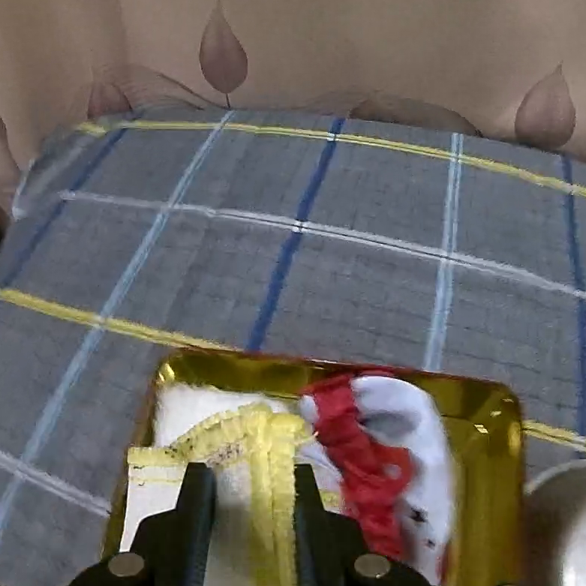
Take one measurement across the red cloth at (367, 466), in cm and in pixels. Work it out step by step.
Physical size ≈ 3.2 cm
Edges: (341, 477), (408, 450)
Size in the image = sqrt((408 - 341)^2 + (477 - 450)^2) = 72 px
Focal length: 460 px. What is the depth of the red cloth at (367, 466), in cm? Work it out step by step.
Distance = focal length * physical size / size in the image = 460 * 3.2 / 72 = 20.4 cm
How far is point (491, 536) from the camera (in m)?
0.18
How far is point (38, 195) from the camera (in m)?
0.40
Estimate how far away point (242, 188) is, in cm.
33.4
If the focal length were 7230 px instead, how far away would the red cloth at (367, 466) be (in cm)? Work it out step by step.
Distance = focal length * physical size / size in the image = 7230 * 3.2 / 72 = 321.3 cm
